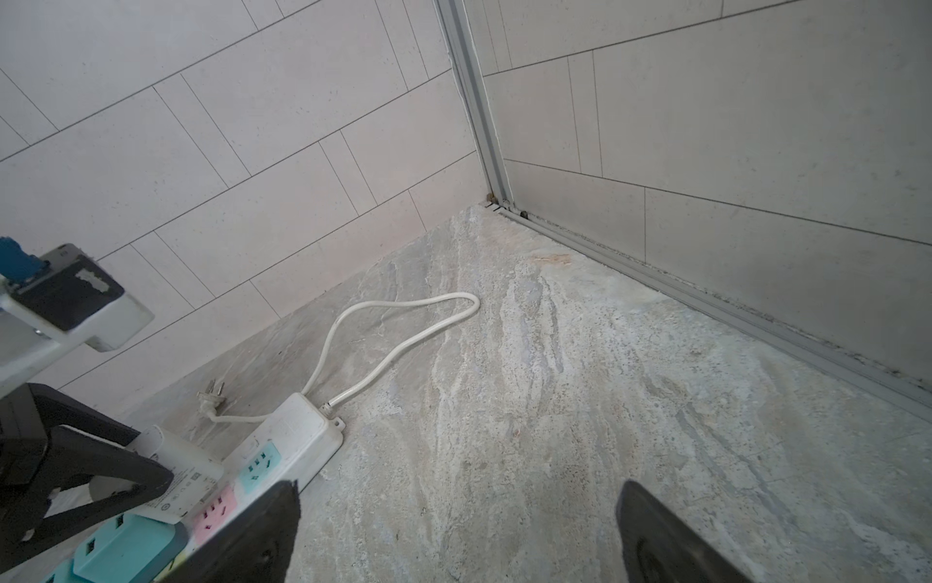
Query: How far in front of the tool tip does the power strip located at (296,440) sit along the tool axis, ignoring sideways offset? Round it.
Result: I'd say 15 cm.
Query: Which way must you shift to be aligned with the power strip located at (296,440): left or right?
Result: Should be left.
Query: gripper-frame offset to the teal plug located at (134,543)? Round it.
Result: Move 23 cm left, 16 cm down and 7 cm forward.
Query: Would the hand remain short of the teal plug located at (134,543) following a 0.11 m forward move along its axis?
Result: no
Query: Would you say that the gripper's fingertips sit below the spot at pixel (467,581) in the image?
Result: No.
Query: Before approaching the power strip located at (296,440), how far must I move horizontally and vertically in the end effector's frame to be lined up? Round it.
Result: Move 14 cm left and 14 cm down.
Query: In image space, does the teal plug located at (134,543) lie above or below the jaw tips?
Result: The teal plug located at (134,543) appears below the jaw tips in the image.
